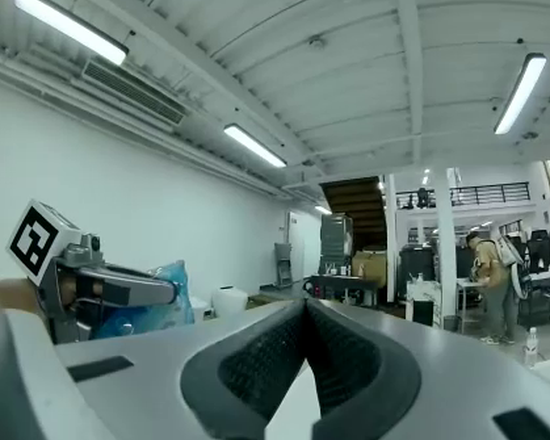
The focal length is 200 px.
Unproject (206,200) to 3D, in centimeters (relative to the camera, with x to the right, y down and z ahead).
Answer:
(-123.3, -34.4, 354.6)

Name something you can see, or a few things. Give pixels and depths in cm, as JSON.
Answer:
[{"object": "blue mat", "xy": [164, 315], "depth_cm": 20.8}]

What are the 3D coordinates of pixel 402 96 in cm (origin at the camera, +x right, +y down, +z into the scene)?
(136.9, -137.4, 166.4)

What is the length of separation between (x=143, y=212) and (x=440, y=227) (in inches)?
174.75

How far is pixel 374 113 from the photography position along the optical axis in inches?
80.54

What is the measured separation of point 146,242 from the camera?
2710mm

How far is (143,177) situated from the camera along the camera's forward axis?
8.828ft

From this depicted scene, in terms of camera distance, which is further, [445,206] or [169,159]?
[169,159]

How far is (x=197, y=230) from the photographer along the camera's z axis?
3.382 m

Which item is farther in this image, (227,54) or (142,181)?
(142,181)

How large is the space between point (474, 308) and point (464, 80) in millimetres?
3222

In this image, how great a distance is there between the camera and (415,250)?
2.784 meters

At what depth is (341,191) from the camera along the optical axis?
167.10 inches

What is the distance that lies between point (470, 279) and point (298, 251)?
13.788ft

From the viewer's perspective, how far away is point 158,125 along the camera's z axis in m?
2.284

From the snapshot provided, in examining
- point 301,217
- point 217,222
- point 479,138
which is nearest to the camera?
point 479,138

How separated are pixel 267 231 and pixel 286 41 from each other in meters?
3.902

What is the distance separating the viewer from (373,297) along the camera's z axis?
2.597 meters
